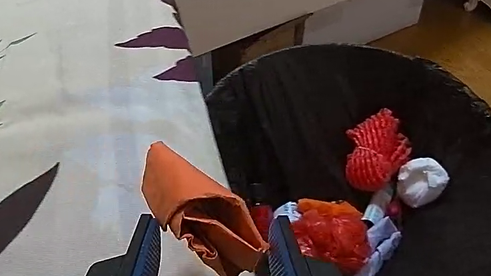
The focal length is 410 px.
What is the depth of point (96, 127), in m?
0.214
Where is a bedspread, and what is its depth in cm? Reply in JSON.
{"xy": [15, 71], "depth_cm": 25.0}
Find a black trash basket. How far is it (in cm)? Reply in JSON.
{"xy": [482, 231], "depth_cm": 26.7}
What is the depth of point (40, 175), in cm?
19.0
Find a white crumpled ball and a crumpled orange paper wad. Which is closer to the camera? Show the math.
White crumpled ball: at (422, 181), depth ~ 34.9 cm
Crumpled orange paper wad: at (205, 214), depth ~ 11.1 cm
Depths: 11.1 < 34.9
Closer to the camera: crumpled orange paper wad
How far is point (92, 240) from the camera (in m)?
0.167
